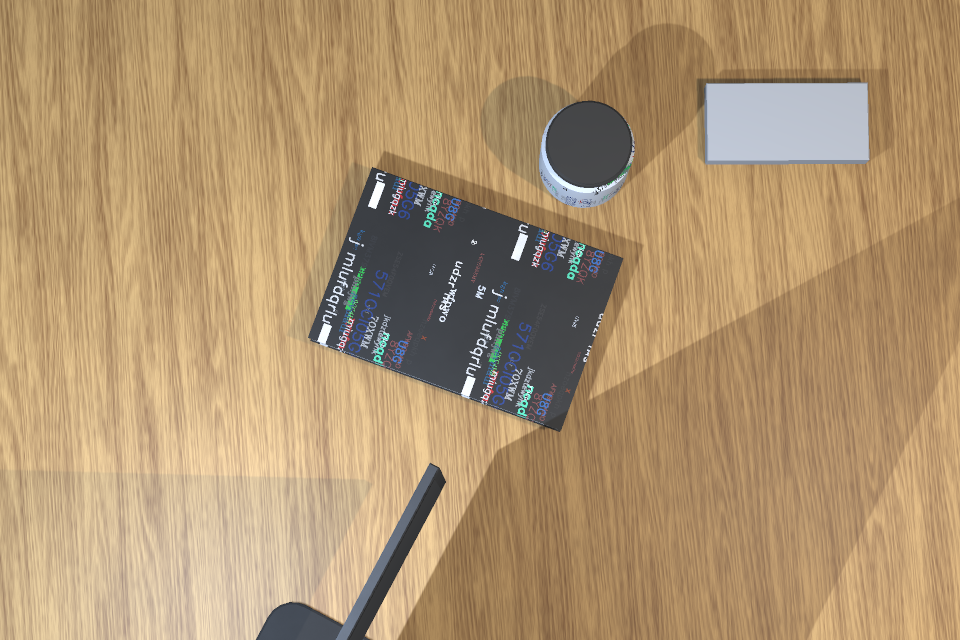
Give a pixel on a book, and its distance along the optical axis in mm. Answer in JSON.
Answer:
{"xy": [465, 299], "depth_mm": 2028}

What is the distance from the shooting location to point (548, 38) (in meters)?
2.085

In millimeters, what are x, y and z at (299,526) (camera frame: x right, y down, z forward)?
(-167, 191, 2037)

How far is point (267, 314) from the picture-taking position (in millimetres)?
2057

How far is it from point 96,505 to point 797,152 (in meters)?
0.727

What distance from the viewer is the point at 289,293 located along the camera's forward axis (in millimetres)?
2059

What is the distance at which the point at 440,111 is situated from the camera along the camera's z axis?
2.078 meters

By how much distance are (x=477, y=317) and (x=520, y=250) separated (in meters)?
0.074

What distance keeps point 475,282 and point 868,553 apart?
0.440 meters

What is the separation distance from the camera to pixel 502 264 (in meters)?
2.031

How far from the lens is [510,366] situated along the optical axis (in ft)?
6.632

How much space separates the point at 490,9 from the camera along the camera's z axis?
2088 millimetres

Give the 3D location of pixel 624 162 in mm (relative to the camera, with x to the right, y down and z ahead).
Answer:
(128, -140, 1960)

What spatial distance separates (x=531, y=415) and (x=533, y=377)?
0.035 m

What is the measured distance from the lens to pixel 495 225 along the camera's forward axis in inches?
80.12
